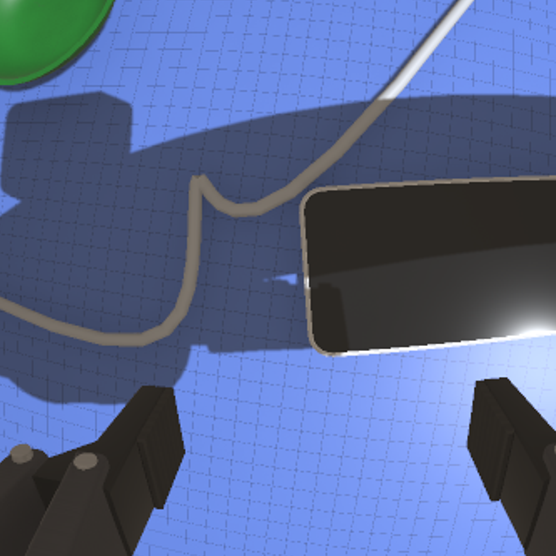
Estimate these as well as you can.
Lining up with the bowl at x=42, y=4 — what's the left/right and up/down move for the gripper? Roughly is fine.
Left 6 in, then up 6 in

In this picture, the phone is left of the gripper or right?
Right

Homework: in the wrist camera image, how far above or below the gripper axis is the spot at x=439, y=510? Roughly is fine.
Down 4 in

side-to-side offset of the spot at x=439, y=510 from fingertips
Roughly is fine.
Right 2 in

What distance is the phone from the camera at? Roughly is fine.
Approx. 7 in

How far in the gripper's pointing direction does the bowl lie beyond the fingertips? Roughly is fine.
Approx. 5 in

